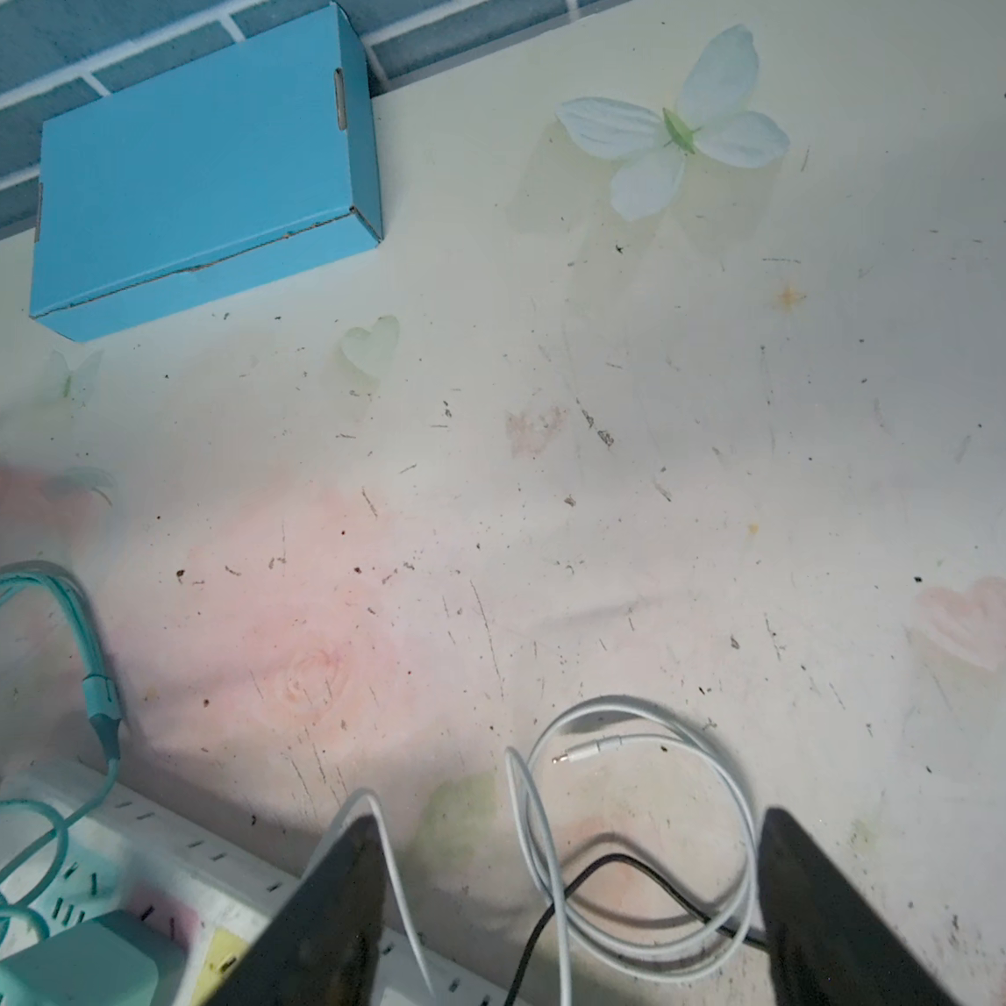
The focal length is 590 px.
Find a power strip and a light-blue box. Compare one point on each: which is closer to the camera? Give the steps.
Power strip: pixel (147, 862), depth ≈ 24.4 cm
Light-blue box: pixel (211, 175), depth ≈ 32.5 cm
Depths: 24.4 < 32.5
Answer: power strip
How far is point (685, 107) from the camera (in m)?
0.31
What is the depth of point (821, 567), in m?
0.24
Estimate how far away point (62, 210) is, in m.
0.34
